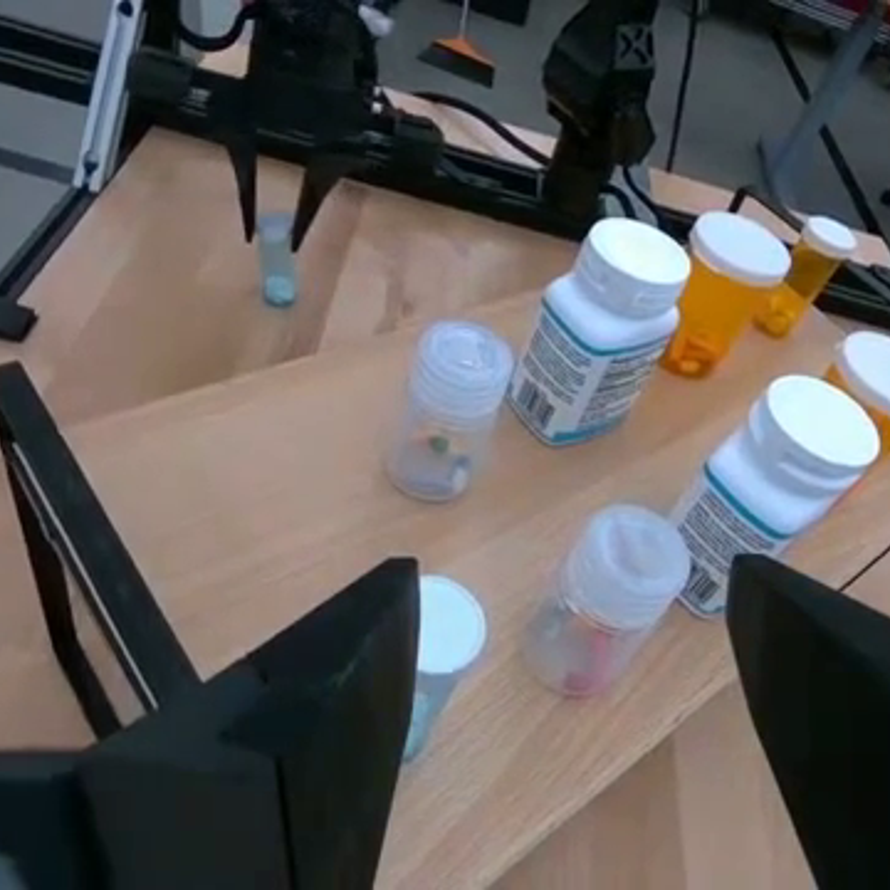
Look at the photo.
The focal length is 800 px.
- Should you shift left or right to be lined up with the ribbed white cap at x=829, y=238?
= right
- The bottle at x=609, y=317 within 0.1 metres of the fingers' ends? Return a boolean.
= False
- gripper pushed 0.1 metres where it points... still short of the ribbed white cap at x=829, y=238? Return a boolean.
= True
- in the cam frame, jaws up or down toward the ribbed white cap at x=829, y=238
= up
